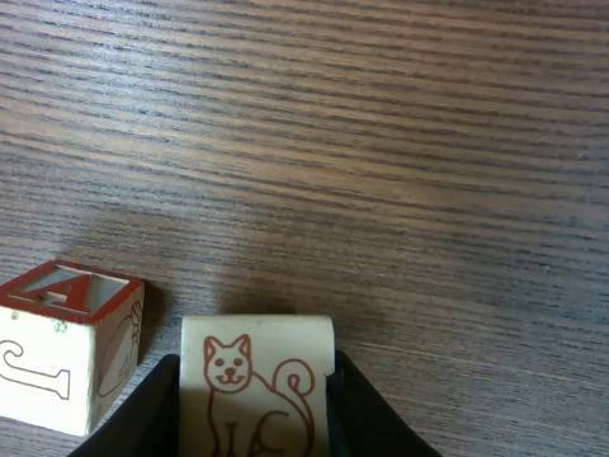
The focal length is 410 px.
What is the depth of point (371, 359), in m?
0.114
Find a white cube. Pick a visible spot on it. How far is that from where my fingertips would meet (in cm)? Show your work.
Where the fingertips would meet: at (250, 375), depth ≈ 9.5 cm
White cube: at (60, 316), depth ≈ 9.1 cm
Forward = object depth - fingertip depth = 9.1 - 9.5 = -0.4 cm
Right of the fingertips ≈ -4.2 cm
Down from the fingertips ≈ -1.4 cm
Distance = sqrt(forward^2 + right^2 + down^2) = sqrt((-0.4)^2 + (-4.2)^2 + (-1.4)^2) = 4.4 cm
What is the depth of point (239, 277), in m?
0.113
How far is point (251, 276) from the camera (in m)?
0.113
